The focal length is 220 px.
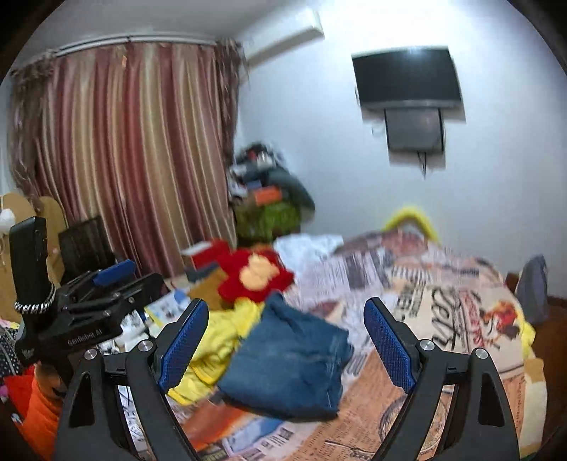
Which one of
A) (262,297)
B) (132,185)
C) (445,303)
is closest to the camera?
(445,303)

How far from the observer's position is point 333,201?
180.7 cm

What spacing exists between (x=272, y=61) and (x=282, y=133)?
2.654 ft

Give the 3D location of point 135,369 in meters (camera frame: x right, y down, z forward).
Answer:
(-0.054, 0.047, 0.054)

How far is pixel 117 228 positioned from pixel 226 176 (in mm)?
1119

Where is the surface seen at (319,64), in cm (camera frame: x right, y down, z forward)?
(28.0, -145.2, 135.7)

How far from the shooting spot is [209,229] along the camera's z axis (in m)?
1.855

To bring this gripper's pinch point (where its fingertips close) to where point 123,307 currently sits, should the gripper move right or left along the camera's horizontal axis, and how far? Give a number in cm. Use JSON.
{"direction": "left", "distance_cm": 12.5}

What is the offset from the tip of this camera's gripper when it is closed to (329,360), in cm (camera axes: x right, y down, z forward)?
(8.1, 19.2, 23.1)

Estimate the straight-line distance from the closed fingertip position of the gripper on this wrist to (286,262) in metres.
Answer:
0.881

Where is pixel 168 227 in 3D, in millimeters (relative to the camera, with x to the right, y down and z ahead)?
(-941, -93, 1578)

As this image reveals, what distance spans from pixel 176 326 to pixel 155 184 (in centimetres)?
176.4

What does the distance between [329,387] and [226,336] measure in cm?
28.1

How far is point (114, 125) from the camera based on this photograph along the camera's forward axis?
3.761 feet

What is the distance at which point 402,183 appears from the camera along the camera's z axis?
4.474 feet

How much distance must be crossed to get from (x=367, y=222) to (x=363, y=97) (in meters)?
0.977

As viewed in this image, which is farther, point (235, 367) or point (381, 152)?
point (381, 152)

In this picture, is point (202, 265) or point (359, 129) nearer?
point (202, 265)

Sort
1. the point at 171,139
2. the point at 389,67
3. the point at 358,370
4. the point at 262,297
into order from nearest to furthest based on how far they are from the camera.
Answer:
the point at 358,370 → the point at 262,297 → the point at 389,67 → the point at 171,139

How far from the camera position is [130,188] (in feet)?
4.460

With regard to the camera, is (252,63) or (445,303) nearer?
(445,303)

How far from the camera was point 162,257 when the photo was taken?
1.549 meters

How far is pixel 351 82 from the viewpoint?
1.284m

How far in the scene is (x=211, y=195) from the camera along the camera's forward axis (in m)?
1.834

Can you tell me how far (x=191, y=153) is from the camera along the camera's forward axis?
1.700m

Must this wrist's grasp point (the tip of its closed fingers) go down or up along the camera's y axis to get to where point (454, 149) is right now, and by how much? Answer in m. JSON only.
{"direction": "up", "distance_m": 0.623}

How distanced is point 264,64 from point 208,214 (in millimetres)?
1630
